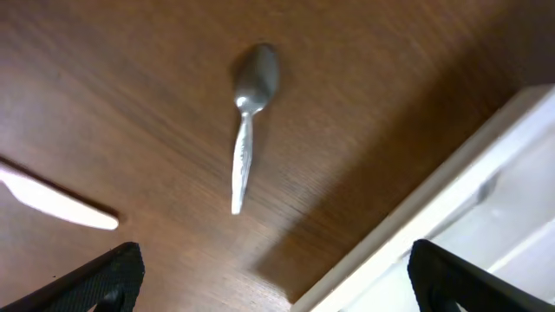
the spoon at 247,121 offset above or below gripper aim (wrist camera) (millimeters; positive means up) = +5
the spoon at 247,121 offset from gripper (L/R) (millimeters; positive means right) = -22
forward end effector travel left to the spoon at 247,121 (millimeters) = 125
